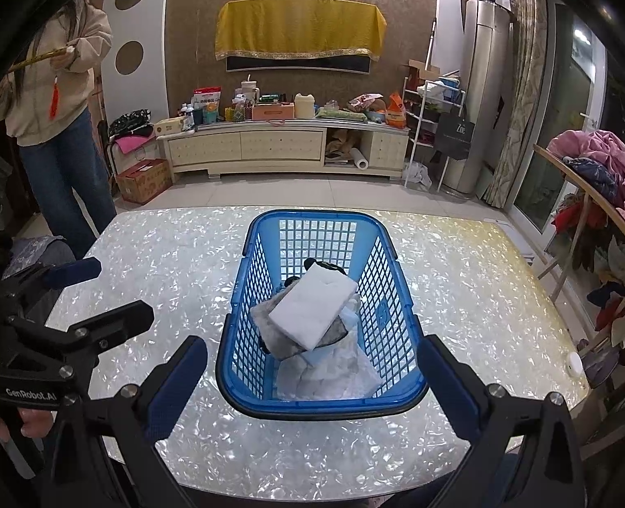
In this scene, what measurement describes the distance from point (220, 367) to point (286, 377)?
0.326ft

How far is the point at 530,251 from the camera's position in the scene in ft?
2.71

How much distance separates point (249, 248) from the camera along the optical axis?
289 mm

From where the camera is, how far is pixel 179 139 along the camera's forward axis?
139.5cm

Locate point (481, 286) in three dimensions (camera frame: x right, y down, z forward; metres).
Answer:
(0.355, 0.065, 0.437)

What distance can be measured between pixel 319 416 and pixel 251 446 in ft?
0.51

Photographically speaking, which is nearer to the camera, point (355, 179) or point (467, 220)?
point (467, 220)

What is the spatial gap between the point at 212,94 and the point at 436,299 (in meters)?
1.71

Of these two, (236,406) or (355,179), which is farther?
(355,179)

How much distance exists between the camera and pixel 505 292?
42.6cm

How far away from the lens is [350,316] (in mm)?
281

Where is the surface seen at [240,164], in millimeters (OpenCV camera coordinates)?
(-492, -613, 1589)

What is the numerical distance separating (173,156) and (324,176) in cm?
109.4

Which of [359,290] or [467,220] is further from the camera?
[467,220]

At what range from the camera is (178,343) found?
0.32m

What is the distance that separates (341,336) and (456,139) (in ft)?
5.61

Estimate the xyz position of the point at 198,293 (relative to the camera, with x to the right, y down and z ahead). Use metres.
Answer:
(-0.194, 0.067, 0.393)

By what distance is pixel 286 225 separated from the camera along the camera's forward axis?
35.3 cm

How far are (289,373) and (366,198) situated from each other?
4.683 feet

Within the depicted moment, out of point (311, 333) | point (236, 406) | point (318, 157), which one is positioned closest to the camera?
point (236, 406)

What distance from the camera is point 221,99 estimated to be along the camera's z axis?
154.3 cm

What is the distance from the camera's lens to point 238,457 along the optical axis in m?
0.21

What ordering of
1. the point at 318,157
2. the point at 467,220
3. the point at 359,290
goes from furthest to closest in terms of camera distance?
the point at 318,157 → the point at 467,220 → the point at 359,290
